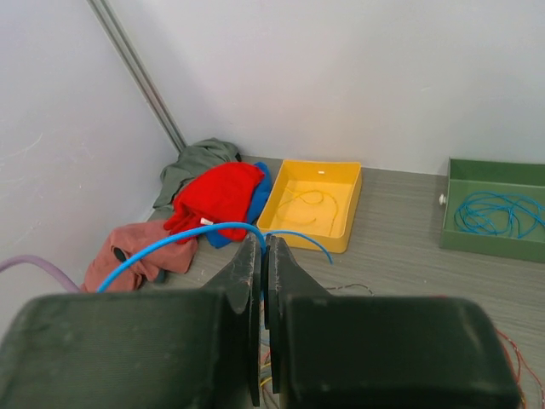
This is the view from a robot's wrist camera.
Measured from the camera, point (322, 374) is 0.029 metres away.
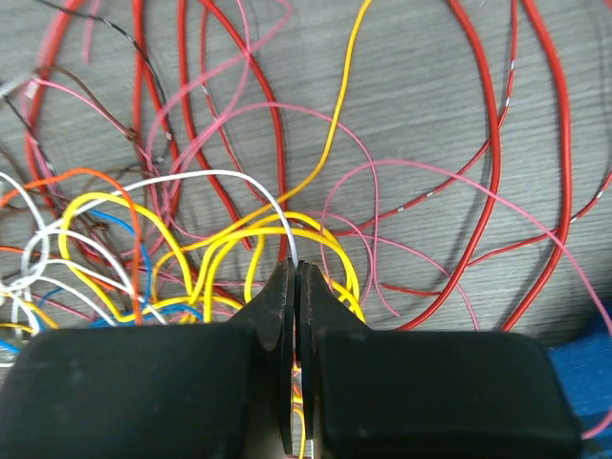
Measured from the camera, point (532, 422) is 0.029 metres away.
